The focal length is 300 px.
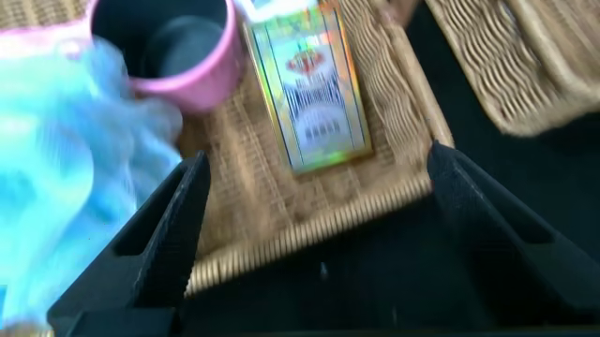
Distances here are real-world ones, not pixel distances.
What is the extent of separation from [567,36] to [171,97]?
30.7 centimetres

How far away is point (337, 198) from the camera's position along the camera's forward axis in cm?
21.3

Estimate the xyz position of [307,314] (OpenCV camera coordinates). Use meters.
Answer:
(0.009, 0.099, 0.204)

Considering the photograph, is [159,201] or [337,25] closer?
[159,201]

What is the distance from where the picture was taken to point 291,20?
183 mm

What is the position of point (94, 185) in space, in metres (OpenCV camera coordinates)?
(-0.088, 0.008, 0.132)

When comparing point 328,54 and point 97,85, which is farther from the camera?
point 328,54

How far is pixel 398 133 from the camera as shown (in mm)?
193

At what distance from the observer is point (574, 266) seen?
6.8 cm

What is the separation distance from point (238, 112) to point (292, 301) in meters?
0.139

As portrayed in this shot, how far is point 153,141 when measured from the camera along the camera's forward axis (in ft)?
0.516

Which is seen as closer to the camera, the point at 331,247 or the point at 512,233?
the point at 512,233

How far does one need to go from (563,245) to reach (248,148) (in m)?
0.179

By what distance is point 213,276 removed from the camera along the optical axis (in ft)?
0.535

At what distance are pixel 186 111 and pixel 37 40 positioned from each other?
0.286 feet

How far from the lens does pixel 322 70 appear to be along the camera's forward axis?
190 millimetres

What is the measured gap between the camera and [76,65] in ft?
0.458

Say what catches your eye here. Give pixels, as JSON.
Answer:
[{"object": "pale-blue mesh pouf", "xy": [56, 160]}]
